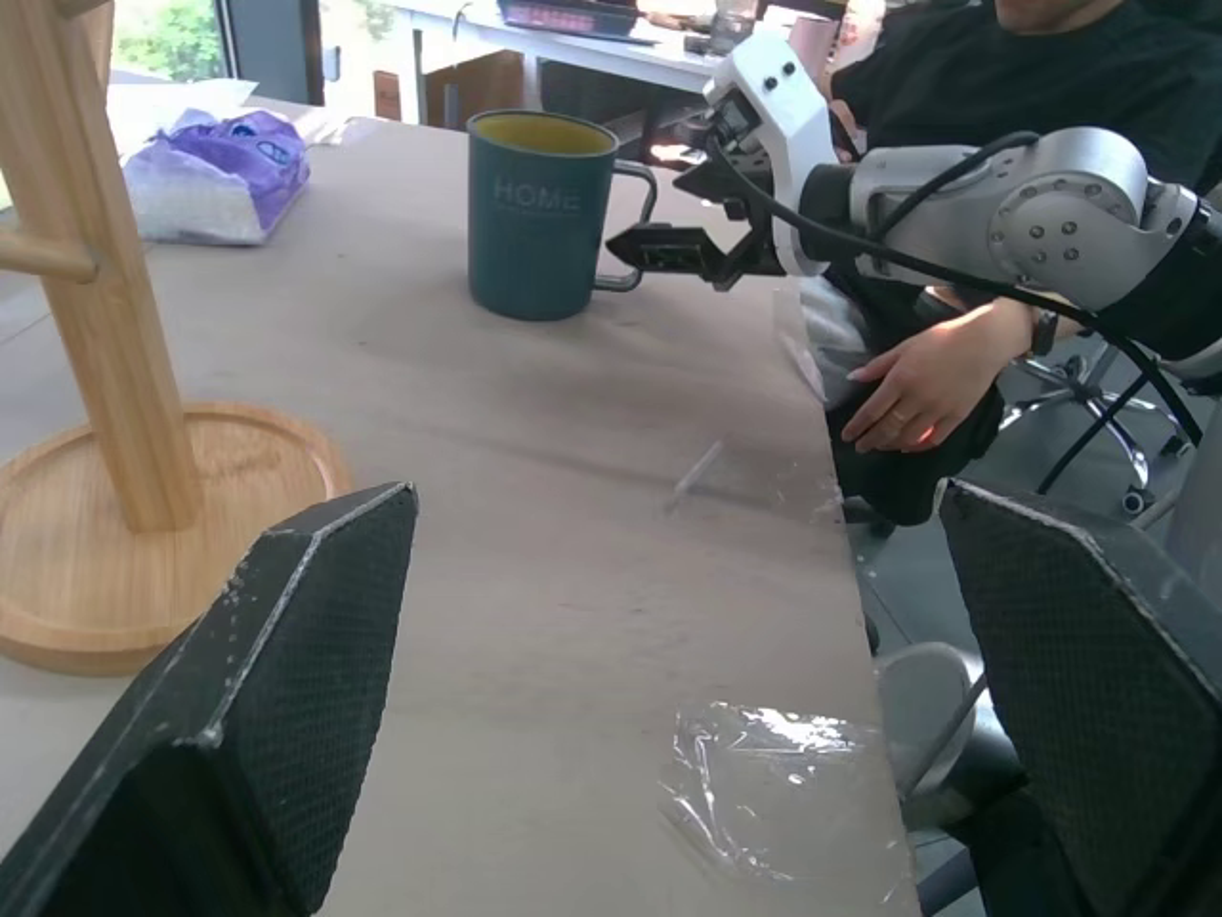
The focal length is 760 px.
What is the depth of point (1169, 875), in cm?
6.2
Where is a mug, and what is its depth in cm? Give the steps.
Pixel: (543, 213)
Endpoints: (562, 117), (562, 318)
Apparent span = 318 - 117 = 201 px
Physical span ≈ 10.9 cm
Depth = focal length × physical span / apparent span = 760 × 10.9 / 201 = 41.2 cm
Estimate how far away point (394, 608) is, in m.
0.092
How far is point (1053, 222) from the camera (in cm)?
28.9
